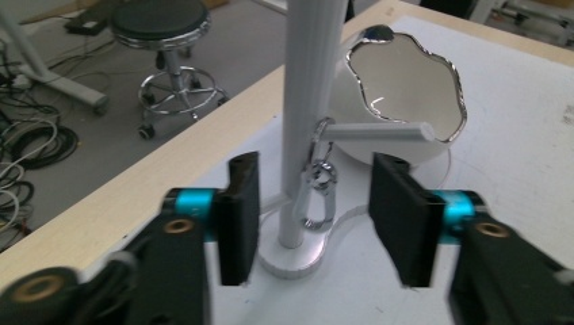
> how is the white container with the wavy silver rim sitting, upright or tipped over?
tipped on its side
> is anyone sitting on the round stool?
no, it's empty
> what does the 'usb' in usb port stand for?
universal serial bus
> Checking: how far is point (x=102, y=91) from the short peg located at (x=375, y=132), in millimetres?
1604
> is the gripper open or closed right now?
the gripper is open, with a gap between its two black fingers.
